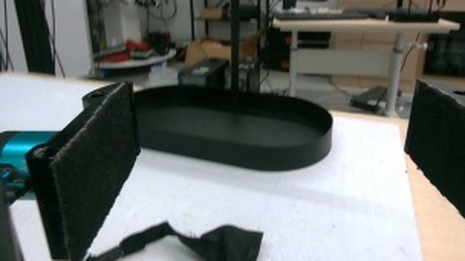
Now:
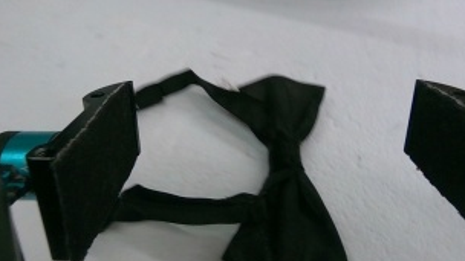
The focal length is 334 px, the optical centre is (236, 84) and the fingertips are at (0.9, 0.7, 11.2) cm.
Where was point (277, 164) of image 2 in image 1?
out of view
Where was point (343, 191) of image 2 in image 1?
out of view
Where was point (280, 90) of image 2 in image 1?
[231, 235]
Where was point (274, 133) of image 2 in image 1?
out of view
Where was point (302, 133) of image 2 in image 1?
out of view
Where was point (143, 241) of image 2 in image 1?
out of view
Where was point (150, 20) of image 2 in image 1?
[137, 189]
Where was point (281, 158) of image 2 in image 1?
out of view
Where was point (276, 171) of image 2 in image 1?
out of view
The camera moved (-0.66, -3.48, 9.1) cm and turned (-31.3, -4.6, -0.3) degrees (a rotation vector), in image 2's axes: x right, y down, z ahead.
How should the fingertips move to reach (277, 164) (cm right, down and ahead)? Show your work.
In image 1: out of view, so can't triangulate
Depth ≈ 15.4 cm
Right of the camera = (x - centre x) * depth / focal length = (277 - 236) * 15.4 / 334 = 1.9 cm
Down from the camera = (y - centre y) * depth / focal length = (164 - 84) * 15.4 / 334 = 3.7 cm
Offset = (right, down, depth) - fingertips = (1.9, 3.7, 15.4) - (0.9, 0.7, 11.2) = (1.0, 3.0, 4.2) cm
Is that point where the fingertips would close? no
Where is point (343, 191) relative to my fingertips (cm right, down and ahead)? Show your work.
In image 1: out of view, so can't triangulate
Depth ≈ 15.1 cm
Right of the camera = (x - centre x) * depth / focal length = (343 - 236) * 15.1 / 334 = 4.8 cm
Down from the camera = (y - centre y) * depth / focal length = (191 - 84) * 15.1 / 334 = 4.8 cm
Offset = (right, down, depth) - fingertips = (4.8, 4.8, 15.1) - (0.9, 0.7, 11.2) = (3.9, 4.1, 3.9) cm
Is that point where the fingertips would close? no
